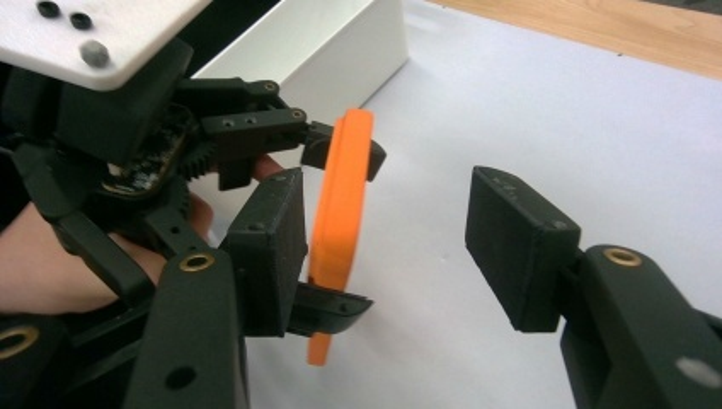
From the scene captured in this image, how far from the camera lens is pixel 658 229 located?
0.834 ft

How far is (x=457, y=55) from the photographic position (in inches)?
15.62

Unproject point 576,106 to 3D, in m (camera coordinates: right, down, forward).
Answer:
(0.189, -0.086, 0.322)

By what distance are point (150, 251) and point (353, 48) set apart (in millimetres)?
261

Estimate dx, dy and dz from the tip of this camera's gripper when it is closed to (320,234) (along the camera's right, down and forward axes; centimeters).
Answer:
(-2.2, 0.4, 1.4)

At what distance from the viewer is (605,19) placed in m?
0.39

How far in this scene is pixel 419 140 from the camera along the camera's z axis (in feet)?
1.16

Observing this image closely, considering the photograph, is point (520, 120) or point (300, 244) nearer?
point (300, 244)

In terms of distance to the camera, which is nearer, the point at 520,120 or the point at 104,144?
the point at 104,144

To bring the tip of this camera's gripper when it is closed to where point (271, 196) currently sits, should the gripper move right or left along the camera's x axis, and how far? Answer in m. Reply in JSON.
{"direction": "left", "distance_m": 0.030}

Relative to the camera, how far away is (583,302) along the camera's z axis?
0.232 ft

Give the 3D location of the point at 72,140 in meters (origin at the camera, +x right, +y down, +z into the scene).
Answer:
(-0.089, -0.020, 0.114)

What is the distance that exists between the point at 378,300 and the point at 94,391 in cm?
23.6

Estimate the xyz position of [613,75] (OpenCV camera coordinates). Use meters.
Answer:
(0.225, -0.114, 0.326)

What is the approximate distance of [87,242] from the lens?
116 mm

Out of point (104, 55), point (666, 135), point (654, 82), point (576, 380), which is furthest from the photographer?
point (654, 82)

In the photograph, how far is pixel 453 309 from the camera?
0.27 metres

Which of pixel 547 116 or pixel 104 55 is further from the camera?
pixel 547 116

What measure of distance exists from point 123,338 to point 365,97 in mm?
349

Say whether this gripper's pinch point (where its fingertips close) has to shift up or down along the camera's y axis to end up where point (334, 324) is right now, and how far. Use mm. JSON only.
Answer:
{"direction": "down", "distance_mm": 37}

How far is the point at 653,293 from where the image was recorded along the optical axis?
6.1cm

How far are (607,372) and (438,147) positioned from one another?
293 mm

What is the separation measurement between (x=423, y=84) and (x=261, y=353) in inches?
11.80

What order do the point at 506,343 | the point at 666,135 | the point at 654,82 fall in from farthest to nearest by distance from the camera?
the point at 654,82
the point at 666,135
the point at 506,343

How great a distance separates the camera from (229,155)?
17.4 cm

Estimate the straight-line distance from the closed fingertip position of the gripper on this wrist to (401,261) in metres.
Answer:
0.19

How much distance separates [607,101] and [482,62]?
12.2cm
